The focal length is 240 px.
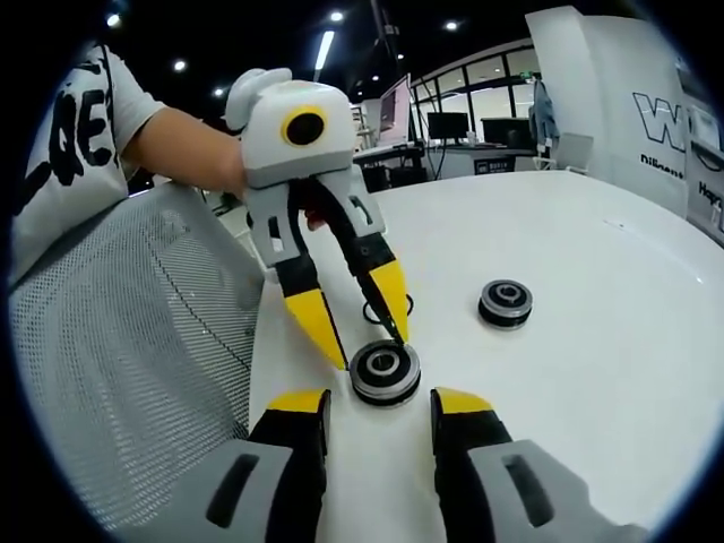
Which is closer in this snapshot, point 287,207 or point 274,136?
point 274,136

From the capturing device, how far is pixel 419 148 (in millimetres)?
705

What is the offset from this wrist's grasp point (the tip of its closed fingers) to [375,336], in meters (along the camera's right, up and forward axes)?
(-0.002, 0.017, 0.052)

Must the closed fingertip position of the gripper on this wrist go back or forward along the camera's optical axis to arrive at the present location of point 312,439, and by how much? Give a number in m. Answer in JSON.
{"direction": "back", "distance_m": 0.056}

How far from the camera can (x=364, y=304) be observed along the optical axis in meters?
0.210

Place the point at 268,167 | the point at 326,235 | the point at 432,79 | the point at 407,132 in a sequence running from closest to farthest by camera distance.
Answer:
the point at 268,167
the point at 326,235
the point at 407,132
the point at 432,79

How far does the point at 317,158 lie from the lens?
5.44 inches

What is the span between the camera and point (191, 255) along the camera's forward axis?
0.692 feet

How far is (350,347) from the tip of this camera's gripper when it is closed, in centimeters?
5.2

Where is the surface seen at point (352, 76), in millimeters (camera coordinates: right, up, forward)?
(-83, 809, 708)

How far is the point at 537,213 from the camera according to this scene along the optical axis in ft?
1.103

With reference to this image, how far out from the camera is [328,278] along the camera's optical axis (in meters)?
0.265

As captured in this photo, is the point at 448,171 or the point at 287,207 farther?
the point at 448,171

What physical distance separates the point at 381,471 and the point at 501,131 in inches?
139.01

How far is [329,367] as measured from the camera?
0.158 metres

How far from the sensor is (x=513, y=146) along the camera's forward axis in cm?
191.6

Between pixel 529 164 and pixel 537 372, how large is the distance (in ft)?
8.273

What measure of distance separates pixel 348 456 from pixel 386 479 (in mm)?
24

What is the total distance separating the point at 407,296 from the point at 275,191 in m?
0.140

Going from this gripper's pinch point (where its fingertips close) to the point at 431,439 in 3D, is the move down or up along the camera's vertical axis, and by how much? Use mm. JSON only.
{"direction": "down", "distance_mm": 23}

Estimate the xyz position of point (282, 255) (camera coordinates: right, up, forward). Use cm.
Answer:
(-5.2, 1.3, 13.1)

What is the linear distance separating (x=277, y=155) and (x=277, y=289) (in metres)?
0.177

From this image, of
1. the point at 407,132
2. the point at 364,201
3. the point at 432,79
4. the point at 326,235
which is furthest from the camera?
the point at 432,79

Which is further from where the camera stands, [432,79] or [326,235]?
[432,79]

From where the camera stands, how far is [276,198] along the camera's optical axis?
0.143 meters

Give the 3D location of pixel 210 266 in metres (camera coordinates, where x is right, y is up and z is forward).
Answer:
(-0.191, 0.013, 0.236)

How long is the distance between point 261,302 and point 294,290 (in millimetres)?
150
